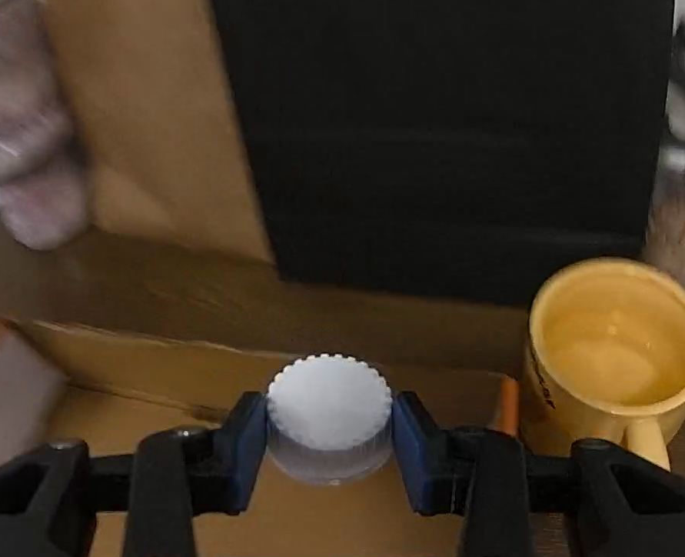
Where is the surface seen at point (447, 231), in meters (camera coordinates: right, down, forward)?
(0.065, -0.029, 0.352)

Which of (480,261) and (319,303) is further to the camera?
(319,303)

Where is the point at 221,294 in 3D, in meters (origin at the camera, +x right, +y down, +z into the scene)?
(-0.092, 0.012, 0.432)

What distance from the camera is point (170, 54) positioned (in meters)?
0.370

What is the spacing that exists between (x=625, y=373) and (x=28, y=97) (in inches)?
19.51

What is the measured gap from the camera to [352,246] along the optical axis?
38.6 cm

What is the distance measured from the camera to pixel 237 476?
96 millimetres

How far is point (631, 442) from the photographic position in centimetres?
22.2

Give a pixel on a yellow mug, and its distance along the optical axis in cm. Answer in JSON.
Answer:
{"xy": [617, 355], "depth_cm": 28.3}

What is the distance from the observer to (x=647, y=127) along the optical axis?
0.261 meters

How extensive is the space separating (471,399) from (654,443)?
94 mm

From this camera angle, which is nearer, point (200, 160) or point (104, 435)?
point (104, 435)

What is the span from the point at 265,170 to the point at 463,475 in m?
0.301

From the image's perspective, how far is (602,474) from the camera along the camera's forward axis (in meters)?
0.079

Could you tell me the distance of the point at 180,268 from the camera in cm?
46.2

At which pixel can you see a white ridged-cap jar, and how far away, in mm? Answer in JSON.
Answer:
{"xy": [328, 427], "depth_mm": 136}

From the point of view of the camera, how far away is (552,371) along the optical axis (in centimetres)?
25.0

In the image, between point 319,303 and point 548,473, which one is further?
point 319,303

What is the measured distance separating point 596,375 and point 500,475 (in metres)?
0.228
